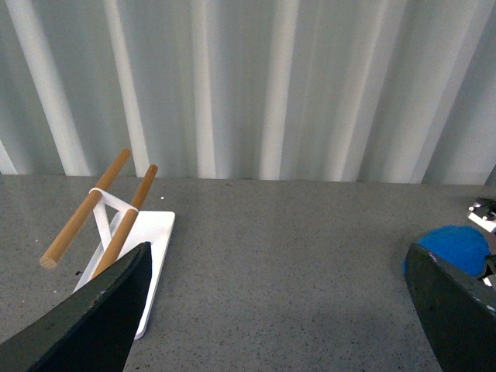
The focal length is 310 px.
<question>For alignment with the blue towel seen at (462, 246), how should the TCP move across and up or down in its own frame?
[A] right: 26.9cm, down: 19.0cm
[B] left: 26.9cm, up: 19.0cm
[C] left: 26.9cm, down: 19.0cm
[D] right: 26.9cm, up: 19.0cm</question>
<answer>A</answer>
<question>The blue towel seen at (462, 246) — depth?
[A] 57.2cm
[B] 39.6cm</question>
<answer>B</answer>
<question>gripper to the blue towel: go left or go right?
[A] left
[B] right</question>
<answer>B</answer>
